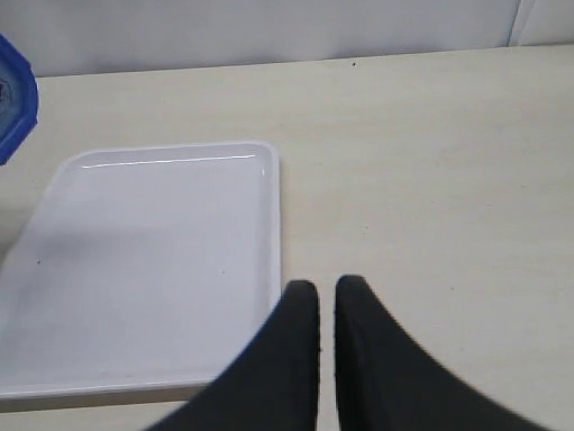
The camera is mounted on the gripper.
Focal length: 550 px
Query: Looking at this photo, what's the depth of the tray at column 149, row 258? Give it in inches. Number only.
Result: 16.6
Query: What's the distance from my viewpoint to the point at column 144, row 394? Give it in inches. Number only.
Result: 12.8
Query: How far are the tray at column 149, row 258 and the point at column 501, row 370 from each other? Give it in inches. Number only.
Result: 10.0
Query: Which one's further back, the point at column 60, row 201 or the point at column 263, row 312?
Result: point at column 60, row 201
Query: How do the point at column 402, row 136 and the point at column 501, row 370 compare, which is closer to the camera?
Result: point at column 501, row 370
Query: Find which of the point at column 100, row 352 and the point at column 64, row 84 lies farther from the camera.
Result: point at column 64, row 84
